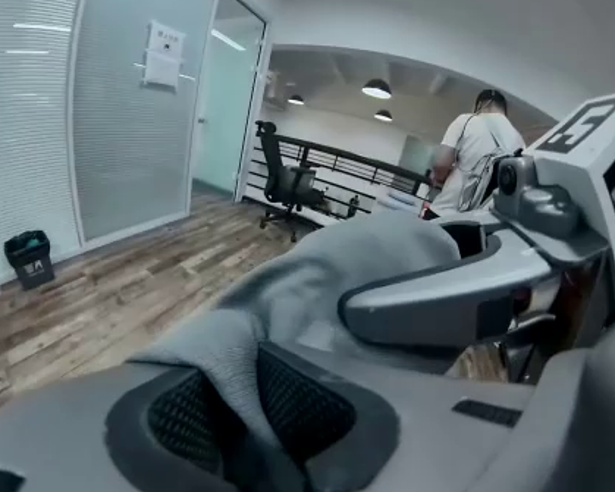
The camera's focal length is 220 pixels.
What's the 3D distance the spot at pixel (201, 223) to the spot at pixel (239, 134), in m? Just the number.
1.26

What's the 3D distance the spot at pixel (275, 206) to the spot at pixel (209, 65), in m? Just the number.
1.80

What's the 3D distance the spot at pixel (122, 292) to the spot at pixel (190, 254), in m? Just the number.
0.61

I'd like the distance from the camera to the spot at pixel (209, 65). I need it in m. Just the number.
1.65

